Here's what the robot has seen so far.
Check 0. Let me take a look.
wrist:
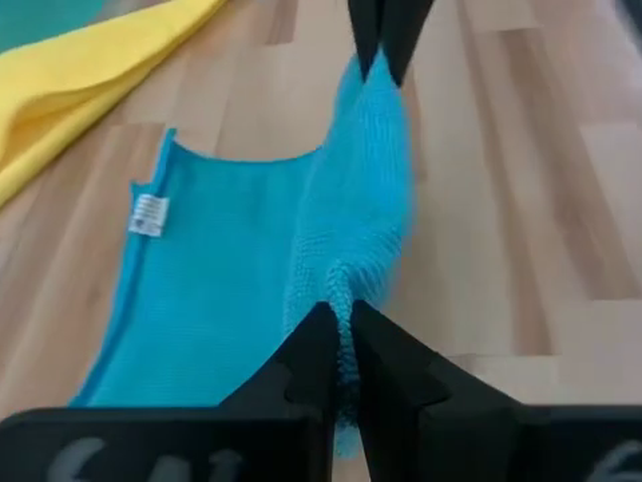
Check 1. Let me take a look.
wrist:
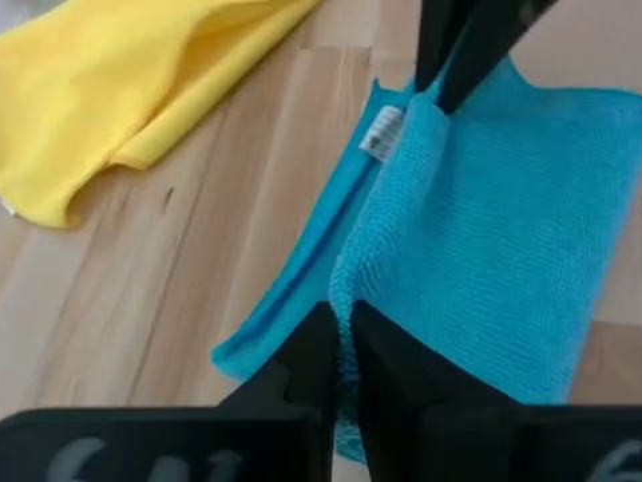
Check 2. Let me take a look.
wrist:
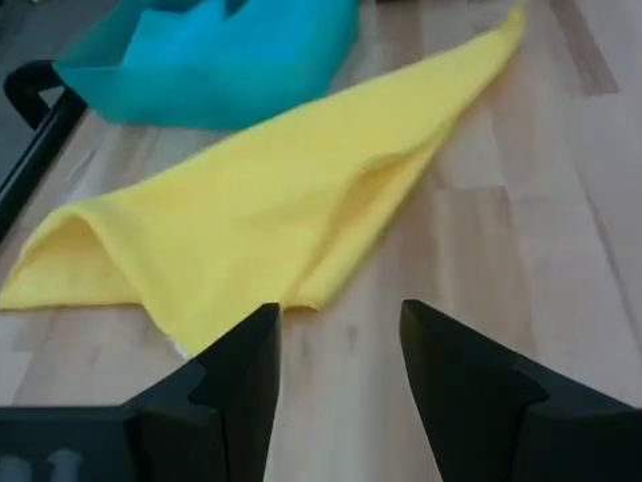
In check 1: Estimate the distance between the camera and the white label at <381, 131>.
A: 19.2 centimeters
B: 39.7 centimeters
A

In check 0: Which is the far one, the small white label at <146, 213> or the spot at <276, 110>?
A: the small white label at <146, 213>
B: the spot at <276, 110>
B

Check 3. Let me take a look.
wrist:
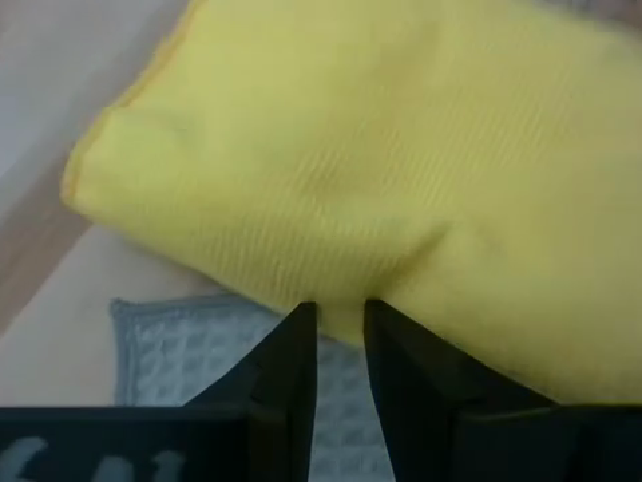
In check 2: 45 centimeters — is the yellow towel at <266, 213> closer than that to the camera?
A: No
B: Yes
B

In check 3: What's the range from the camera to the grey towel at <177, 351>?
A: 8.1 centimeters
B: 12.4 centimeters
B

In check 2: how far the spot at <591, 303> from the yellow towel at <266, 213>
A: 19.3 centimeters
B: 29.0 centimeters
A

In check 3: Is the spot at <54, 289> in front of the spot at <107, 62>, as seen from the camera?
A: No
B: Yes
B

